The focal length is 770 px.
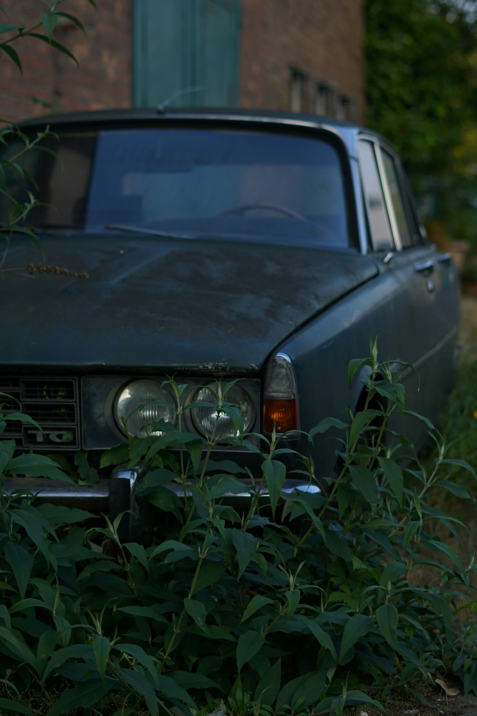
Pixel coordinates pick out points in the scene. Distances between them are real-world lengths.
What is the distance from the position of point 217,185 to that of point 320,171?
419mm

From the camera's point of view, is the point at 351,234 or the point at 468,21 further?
the point at 468,21

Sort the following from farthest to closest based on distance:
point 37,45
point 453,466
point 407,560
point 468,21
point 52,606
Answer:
point 468,21
point 37,45
point 453,466
point 407,560
point 52,606

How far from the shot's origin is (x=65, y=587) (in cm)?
179

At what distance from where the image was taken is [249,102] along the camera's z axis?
393 inches

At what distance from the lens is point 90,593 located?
1860mm

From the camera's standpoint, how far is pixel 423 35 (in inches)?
578

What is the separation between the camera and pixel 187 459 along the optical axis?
203 cm

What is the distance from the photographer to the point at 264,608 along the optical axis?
1.82 metres

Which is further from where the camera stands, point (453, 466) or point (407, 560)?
point (453, 466)

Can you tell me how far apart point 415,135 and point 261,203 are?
12.2 metres

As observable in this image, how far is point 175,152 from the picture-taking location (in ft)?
10.5

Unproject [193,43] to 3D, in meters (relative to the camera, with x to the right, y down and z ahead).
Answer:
(-0.49, -3.44, 8.41)

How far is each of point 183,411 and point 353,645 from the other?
2.15 feet

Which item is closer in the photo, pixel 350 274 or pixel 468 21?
pixel 350 274

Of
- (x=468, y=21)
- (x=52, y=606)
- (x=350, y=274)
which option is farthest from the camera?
(x=468, y=21)

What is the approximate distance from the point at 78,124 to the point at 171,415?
5.91 feet

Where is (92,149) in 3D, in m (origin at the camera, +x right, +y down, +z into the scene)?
(-0.62, -0.89, 3.26)

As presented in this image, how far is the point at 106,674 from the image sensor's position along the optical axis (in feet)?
5.23

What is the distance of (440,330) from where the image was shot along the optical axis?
12.2 ft

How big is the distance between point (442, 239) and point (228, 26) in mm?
6752

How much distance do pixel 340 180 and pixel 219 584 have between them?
6.03 ft

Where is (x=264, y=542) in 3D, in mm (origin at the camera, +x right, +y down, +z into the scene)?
(60, 421, 1750)
